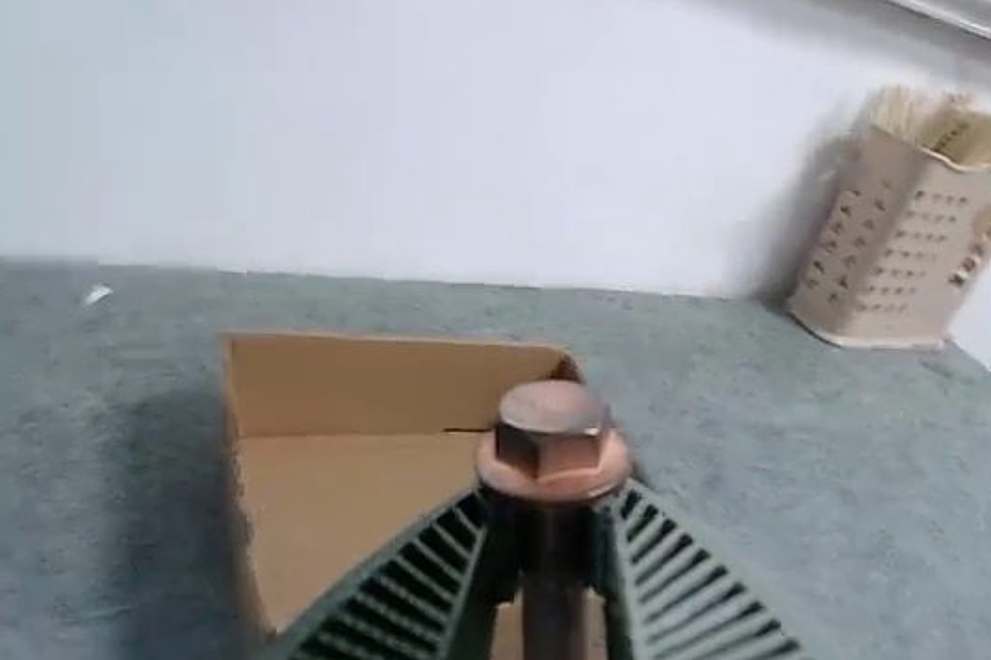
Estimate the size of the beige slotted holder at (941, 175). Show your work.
True size ~ 21.4 cm
Opposite edges: (870, 346), (968, 105)
Size in the image = sqrt((968 - 870)**2 + (346 - 105)**2) = 260 px
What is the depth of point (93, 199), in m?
0.428
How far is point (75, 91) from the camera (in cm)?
39.8
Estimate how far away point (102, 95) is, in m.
0.405
